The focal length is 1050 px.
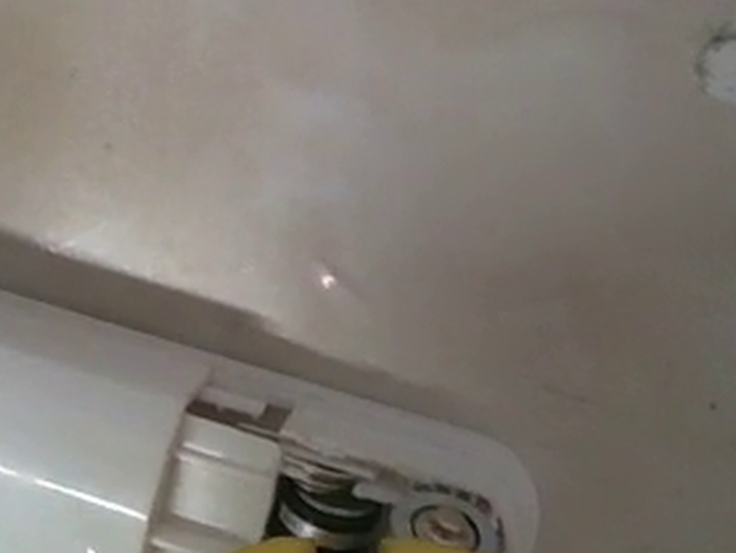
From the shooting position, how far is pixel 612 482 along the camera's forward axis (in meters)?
0.11

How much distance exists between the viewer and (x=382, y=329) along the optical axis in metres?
0.11

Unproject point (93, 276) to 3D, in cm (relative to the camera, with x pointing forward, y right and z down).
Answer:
(11.3, -3.0, 0.0)

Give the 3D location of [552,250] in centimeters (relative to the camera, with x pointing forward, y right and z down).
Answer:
(10.4, 1.8, -0.3)

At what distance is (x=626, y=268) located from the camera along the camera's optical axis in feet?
0.34

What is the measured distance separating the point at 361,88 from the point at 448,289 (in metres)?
0.02

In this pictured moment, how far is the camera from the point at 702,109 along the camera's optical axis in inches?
3.85

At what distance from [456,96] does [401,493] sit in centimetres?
3.9

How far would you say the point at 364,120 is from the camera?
0.340ft

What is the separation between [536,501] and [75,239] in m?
0.06

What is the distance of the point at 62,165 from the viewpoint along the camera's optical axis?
0.11 m

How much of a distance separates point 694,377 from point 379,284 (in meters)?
0.03

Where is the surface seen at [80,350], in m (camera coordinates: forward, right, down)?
(0.104, -0.029, 0.007)

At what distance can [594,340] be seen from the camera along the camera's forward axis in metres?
0.10

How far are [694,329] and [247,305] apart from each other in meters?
0.04

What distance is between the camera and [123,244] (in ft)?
0.37

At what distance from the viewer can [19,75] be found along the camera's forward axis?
109 mm
